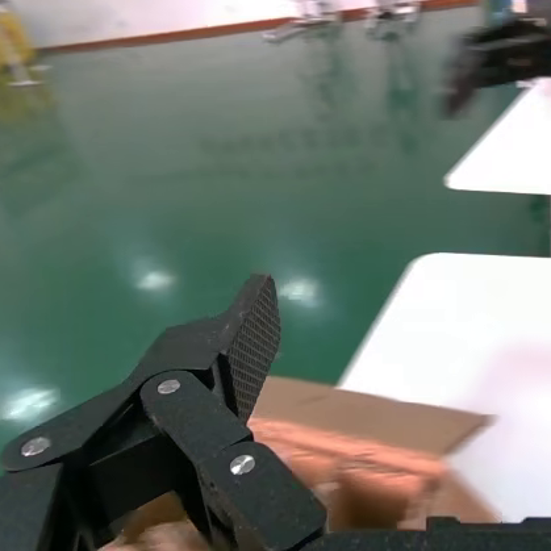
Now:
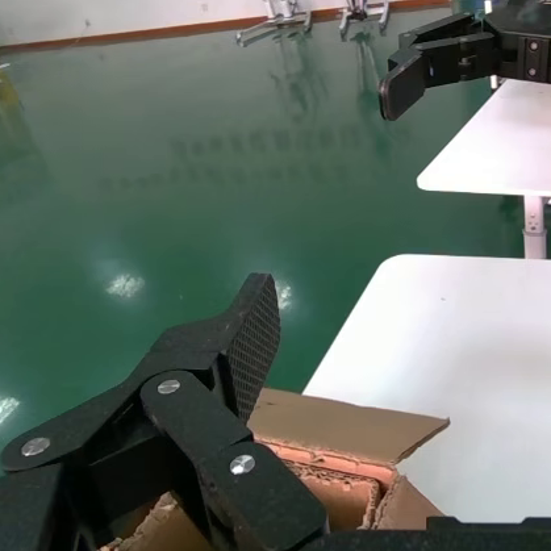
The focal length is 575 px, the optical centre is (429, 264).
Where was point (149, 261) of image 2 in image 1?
[177, 257]
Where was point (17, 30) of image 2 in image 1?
[57, 32]
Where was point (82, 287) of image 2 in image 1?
[112, 282]
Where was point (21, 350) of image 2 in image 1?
[60, 342]
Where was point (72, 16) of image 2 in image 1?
[110, 18]
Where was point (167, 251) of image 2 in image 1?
[199, 248]
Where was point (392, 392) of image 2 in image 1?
[426, 389]
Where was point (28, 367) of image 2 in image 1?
[66, 359]
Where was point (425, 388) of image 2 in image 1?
[459, 386]
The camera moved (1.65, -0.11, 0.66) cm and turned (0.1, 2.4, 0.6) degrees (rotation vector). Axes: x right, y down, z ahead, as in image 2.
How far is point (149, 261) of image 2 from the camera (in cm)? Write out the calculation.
Same point in image 1: (177, 257)
Lens distortion: small
Without the rotation = (177, 257) rotated by (-0.1, -2.4, -0.6) degrees = (148, 261)
Disparity in x = 148 − 149 = -1 px, too small to triangulate
Depth by eye ≈ 279.4 cm
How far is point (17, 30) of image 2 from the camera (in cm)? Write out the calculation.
Same point in image 1: (57, 32)
Lens distortion: too large to triangulate
Depth by eye ≈ 711.3 cm
